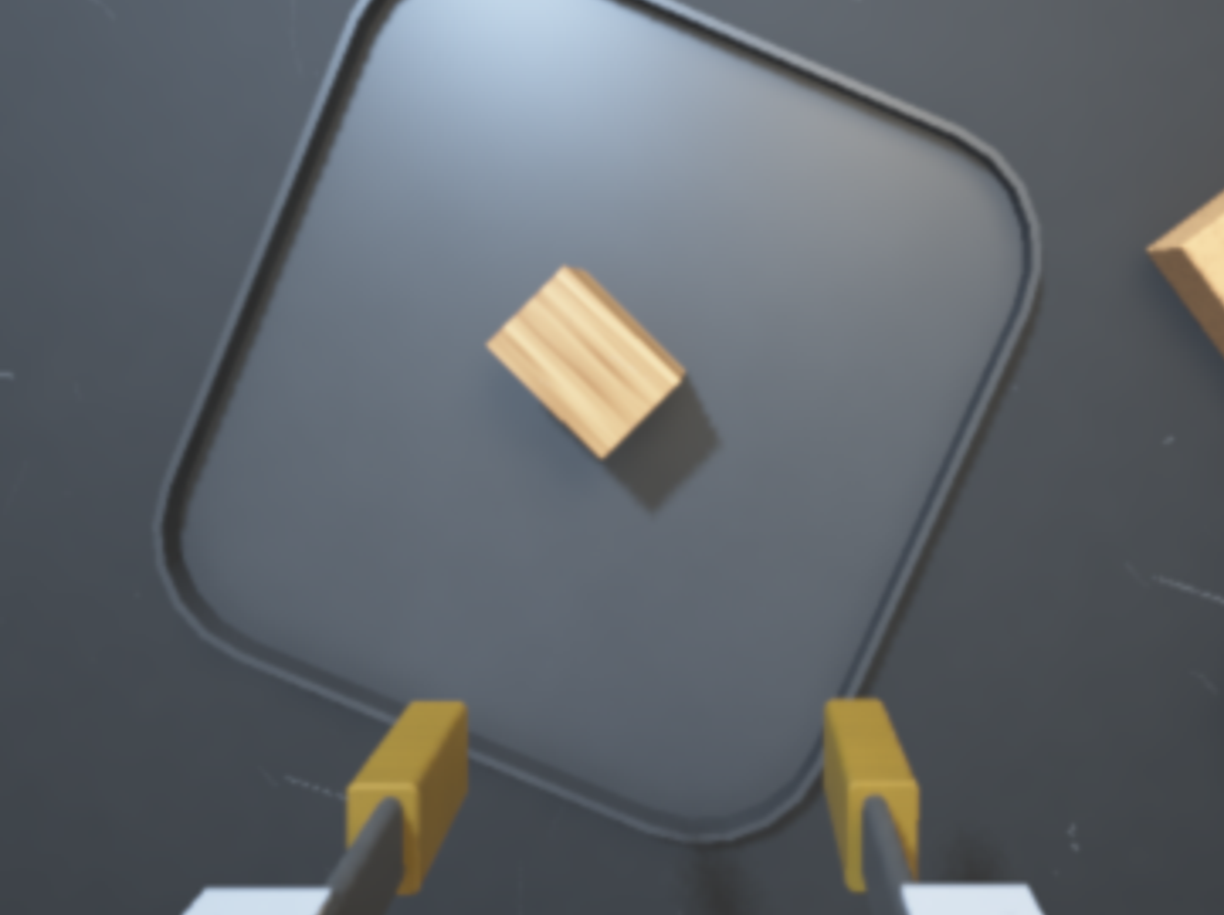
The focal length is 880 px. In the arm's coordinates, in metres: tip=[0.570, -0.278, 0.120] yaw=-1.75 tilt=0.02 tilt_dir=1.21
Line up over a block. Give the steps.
Block: pixel (588, 357)
Where the gripper would land: (682, 536)
Gap right in the picture: about -0.022 m
Gap up in the picture: about 0.055 m
Picture right, in the arm's axes = (cos(yaw), sin(yaw)) = (cos(-1.75), sin(-1.75)) = (-0.178, -0.984)
Picture up, in the arm's axes = (-sin(yaw), cos(yaw)) = (0.984, -0.178)
Move = gap right * picture right + gap up * picture up = -0.022 * (-0.178, -0.984) + 0.055 * (0.984, -0.178) = (0.058, 0.012) m
Target = tip + move = (0.570, -0.278) + (0.058, 0.012) = (0.628, -0.266) m
Distance to move = sqrt(0.058^2 + 0.012^2) = 0.059 m
Lined up before moving (within 0.02 m)? 0.059 >= 0.02, so no
